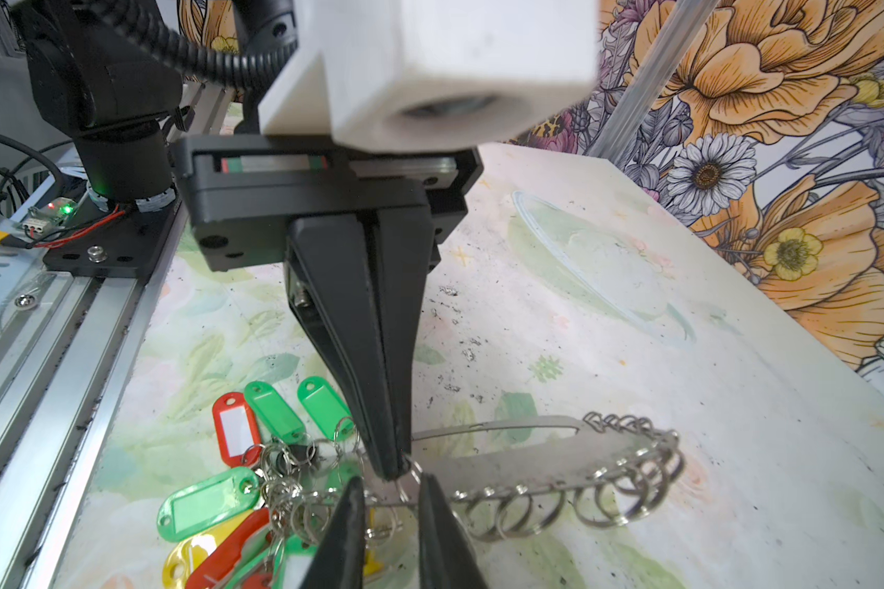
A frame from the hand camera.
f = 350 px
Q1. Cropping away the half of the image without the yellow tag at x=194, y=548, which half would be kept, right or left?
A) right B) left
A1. B) left

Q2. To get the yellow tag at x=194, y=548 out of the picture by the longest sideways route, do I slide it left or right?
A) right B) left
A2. A) right

